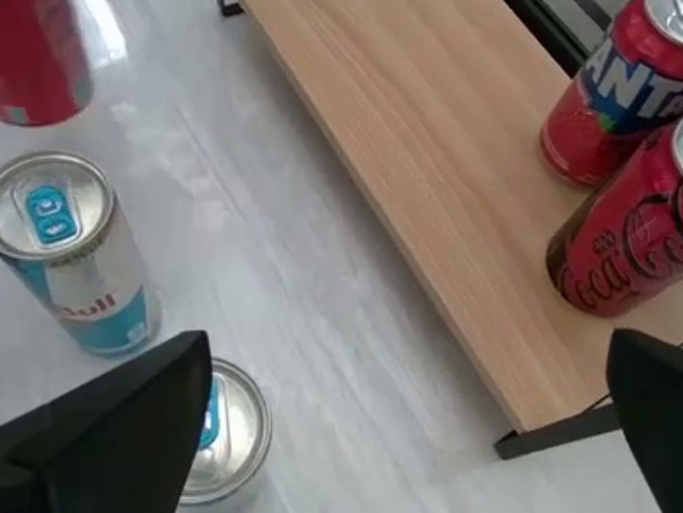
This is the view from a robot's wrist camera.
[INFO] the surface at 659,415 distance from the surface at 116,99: 0.435 m
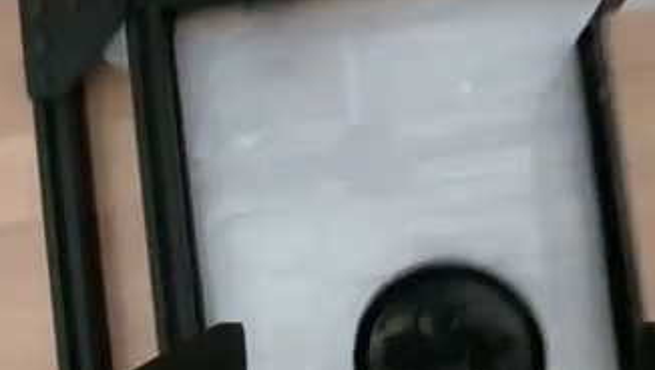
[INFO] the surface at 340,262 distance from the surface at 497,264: 0.081 m
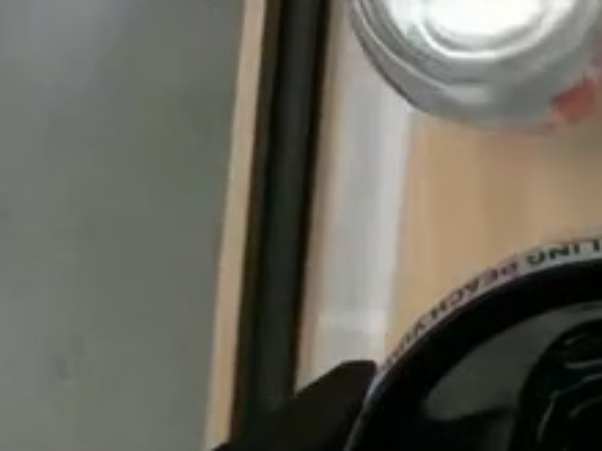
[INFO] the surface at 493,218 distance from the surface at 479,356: 0.224 m
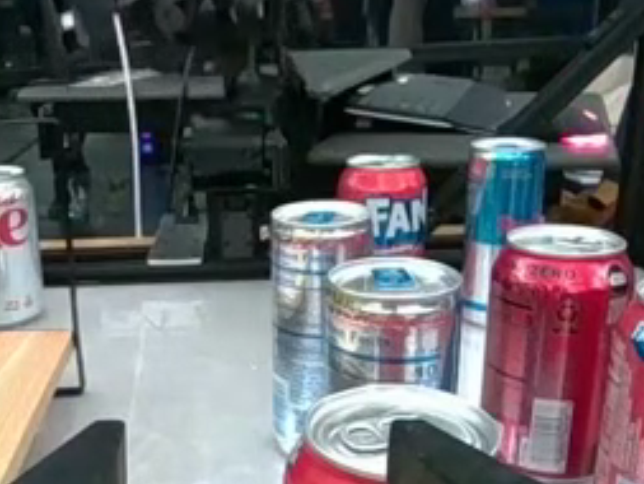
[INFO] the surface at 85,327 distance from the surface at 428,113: 0.674 m
